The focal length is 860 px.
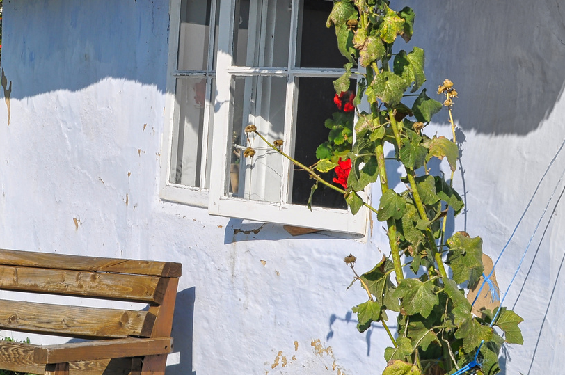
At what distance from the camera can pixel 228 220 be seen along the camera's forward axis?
317 cm

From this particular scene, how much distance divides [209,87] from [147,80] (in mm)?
339

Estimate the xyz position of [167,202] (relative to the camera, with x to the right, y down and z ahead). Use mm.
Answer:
(-468, 62, 3468)

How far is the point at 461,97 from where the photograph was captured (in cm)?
246

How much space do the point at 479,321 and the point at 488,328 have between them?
0.19 ft

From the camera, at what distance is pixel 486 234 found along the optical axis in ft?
7.87

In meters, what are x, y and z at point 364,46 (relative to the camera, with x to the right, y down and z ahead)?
(0.19, -0.33, 2.07)

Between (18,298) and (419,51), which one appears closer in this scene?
(419,51)

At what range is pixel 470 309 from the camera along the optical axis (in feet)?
6.62

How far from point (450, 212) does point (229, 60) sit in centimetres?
109

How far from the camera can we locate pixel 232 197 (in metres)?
3.13

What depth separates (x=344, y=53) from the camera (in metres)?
2.16

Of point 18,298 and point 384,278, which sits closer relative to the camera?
point 384,278

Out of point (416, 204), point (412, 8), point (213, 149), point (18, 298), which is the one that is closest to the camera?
point (416, 204)

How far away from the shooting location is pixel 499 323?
2105mm

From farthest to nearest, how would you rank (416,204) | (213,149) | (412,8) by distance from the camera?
(213,149) > (412,8) > (416,204)

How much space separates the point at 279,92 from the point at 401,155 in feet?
3.36

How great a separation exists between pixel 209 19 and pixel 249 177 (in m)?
0.67

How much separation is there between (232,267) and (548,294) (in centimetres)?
125

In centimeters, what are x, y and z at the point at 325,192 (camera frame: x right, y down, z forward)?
(14, 2, 291)

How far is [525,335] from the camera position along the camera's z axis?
7.57 feet

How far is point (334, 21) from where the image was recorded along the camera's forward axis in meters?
2.14

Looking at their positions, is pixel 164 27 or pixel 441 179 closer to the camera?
pixel 441 179
